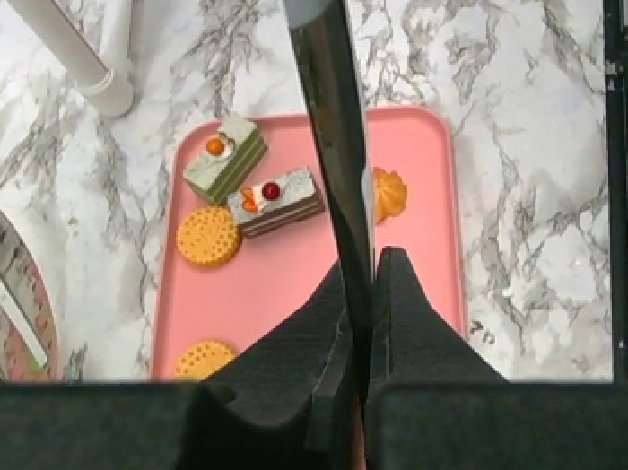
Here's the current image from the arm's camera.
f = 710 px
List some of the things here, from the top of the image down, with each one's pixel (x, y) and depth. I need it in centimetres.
cake slice: [237, 146], 52.6 cm
orange pastry: [390, 192], 53.5 cm
cake slice: [295, 196], 51.0 cm
round yellow cookie: [209, 235], 52.7 cm
pink tray: [243, 300], 51.4 cm

